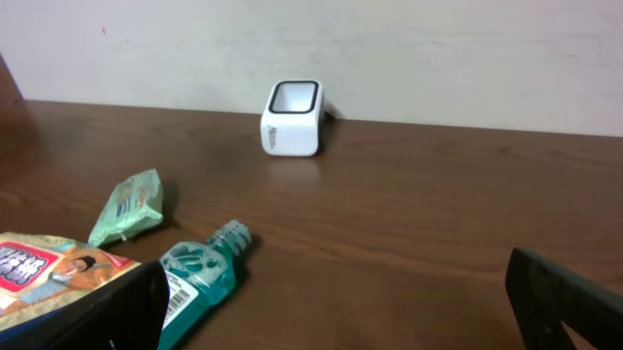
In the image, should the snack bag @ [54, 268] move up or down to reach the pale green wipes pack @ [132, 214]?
Up.
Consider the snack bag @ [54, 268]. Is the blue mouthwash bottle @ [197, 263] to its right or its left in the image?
Right.
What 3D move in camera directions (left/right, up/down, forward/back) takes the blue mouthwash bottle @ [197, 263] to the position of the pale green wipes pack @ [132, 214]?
Left by 104 mm / up by 28 mm / forward by 82 mm.
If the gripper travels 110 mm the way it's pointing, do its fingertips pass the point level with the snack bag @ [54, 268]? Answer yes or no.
No.
